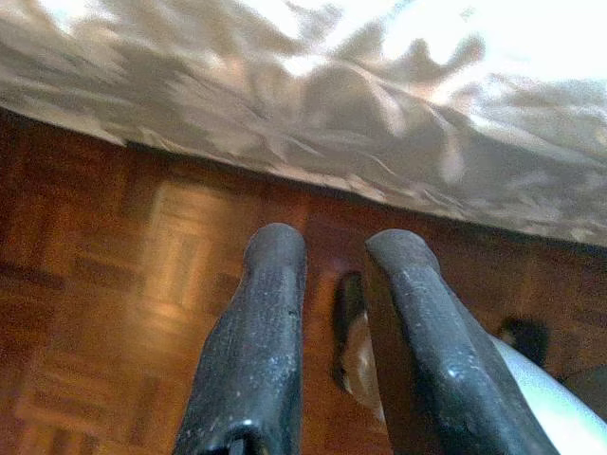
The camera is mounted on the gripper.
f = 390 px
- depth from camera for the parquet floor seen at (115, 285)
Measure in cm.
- 67.2 cm
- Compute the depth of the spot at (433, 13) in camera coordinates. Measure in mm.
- 254 mm
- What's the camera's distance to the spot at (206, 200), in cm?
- 68.3 cm
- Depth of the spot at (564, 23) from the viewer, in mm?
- 258 mm
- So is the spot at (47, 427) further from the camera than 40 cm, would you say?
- yep
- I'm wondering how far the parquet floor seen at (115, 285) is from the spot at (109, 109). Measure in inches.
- 14.5 in
